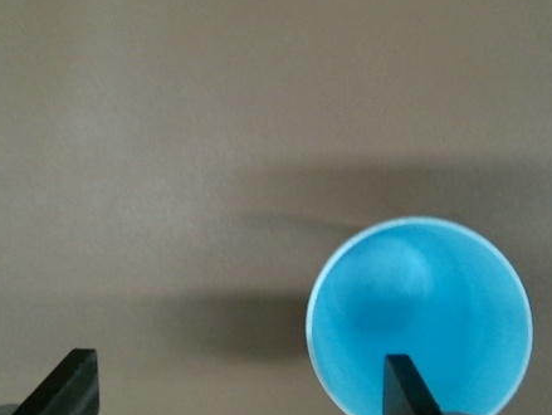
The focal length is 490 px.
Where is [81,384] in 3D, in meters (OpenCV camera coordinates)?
(-0.055, 0.050, 0.139)

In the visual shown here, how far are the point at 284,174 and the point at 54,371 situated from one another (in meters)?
0.15

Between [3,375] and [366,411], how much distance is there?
7.65 inches

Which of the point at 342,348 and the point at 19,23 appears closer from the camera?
the point at 342,348

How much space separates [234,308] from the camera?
25.5 centimetres

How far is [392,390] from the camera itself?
139 millimetres

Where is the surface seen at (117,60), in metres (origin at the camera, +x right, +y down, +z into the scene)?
(-0.085, -0.078, 0.256)

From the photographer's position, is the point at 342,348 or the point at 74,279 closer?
the point at 342,348

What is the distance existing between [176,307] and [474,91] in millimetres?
191

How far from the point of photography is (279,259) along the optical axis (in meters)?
0.25

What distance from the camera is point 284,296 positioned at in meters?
0.25

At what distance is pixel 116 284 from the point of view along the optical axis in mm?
257

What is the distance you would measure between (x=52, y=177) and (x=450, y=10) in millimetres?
228

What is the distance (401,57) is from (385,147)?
48mm

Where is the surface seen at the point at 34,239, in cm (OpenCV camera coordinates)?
(-12.9, 1.7, 25.9)

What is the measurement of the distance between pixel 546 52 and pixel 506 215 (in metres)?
0.09

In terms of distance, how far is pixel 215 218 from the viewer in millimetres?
255

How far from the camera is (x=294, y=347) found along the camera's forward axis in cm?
25.4

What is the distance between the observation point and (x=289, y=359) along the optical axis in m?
0.25

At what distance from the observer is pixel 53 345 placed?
25.9 centimetres
